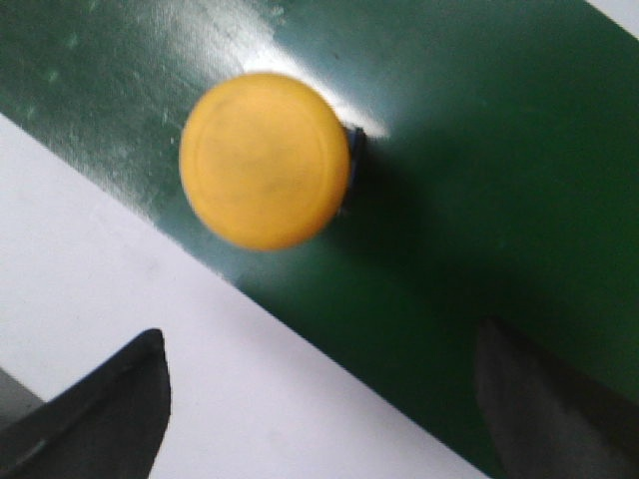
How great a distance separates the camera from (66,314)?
26.3 cm

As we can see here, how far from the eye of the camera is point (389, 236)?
0.18 m

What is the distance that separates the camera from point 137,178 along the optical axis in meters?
0.18

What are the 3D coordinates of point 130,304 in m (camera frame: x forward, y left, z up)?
(0.260, 0.102, -0.040)

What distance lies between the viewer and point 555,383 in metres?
0.08

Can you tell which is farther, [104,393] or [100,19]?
[100,19]

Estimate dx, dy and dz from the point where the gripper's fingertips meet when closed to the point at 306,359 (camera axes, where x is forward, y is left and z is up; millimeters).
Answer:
(142, 10, -38)

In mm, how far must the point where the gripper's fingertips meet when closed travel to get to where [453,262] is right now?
78

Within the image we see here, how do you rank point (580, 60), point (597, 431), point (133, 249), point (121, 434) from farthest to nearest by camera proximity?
point (133, 249) → point (580, 60) → point (121, 434) → point (597, 431)

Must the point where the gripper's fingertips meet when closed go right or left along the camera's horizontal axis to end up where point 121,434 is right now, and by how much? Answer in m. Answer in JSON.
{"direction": "left", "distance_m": 0.037}

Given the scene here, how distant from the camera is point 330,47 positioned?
17.0 centimetres

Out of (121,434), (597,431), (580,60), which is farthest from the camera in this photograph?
(580,60)

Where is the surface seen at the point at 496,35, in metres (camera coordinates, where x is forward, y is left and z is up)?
(0.164, -0.058, 0.064)

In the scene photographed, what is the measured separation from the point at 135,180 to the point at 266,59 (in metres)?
0.07

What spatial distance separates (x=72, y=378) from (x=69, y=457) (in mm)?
225

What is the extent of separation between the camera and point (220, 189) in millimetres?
104

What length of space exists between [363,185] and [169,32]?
0.288 feet

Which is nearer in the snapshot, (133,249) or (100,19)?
(100,19)

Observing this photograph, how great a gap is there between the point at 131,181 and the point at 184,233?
2.7 centimetres

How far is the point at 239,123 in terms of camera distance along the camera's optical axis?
0.10m

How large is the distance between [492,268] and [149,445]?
0.12m

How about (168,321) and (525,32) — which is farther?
(168,321)

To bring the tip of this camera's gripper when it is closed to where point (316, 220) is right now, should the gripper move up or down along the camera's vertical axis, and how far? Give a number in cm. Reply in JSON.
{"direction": "up", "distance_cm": 3.4}

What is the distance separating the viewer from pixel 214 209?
10.5cm

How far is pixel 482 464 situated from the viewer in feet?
0.61

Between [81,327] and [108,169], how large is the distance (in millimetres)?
121

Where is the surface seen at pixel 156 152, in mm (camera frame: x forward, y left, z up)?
(181, 61, 28)
